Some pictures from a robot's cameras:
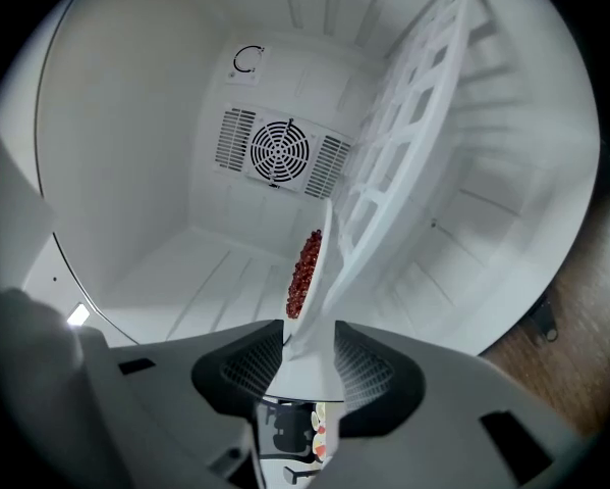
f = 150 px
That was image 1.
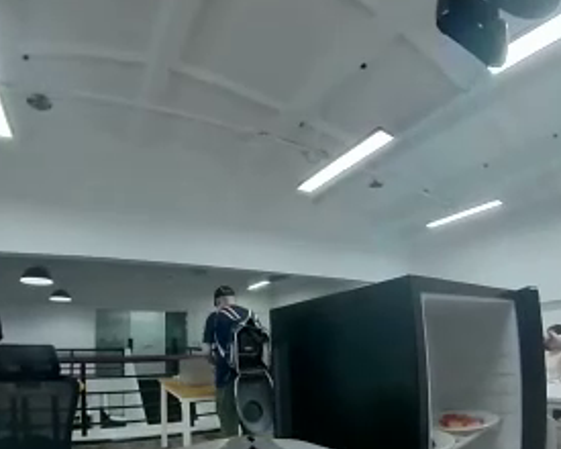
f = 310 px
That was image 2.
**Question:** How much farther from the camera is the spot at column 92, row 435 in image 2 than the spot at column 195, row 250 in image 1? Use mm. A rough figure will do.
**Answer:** 2304 millimetres

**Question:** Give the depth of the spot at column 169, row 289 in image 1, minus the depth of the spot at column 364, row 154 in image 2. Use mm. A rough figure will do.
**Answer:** -2806 millimetres

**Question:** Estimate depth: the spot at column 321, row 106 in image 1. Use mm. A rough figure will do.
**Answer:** 163 millimetres

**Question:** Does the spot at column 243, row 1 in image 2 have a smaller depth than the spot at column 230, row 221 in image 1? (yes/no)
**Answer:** no

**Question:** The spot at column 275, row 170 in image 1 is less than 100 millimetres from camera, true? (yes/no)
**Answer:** no

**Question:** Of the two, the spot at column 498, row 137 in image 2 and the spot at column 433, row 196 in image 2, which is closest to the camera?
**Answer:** the spot at column 498, row 137 in image 2

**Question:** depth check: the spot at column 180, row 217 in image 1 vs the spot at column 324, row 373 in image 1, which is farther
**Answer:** the spot at column 180, row 217 in image 1

